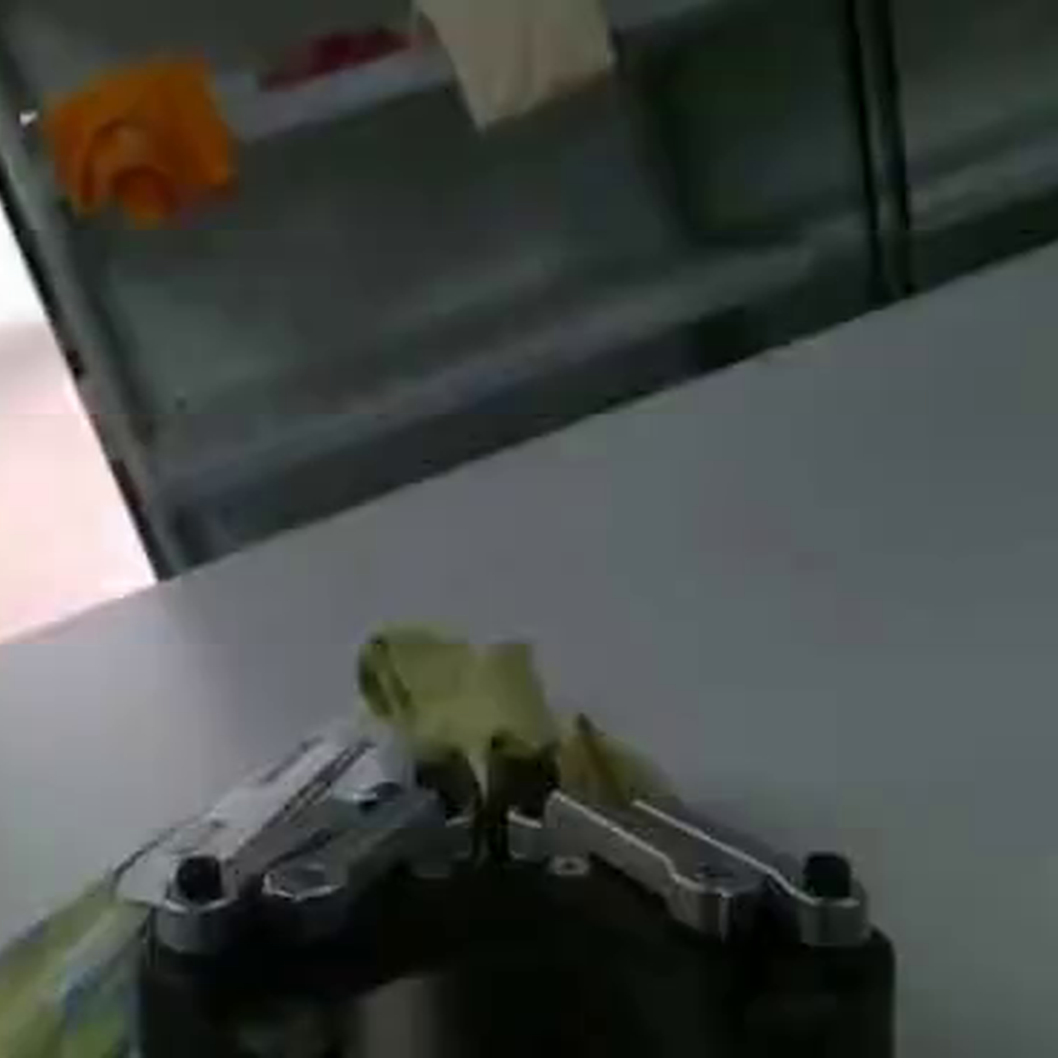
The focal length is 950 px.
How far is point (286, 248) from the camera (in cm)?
143.3
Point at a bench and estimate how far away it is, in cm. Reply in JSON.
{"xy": [884, 544], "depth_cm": 38.3}
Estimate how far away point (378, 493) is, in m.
1.54
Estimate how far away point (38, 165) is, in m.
1.02
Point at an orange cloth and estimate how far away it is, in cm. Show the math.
Location: (142, 133)
Edge pixels: (55, 176), (223, 115)
Span in pixels = √((223 - 55)² + (176 - 115)²) = 179 px
Real span ≈ 18.9 cm
Distance = focal length × real span / span in pixels = 950 × 18.9 / 179 = 100.3 cm
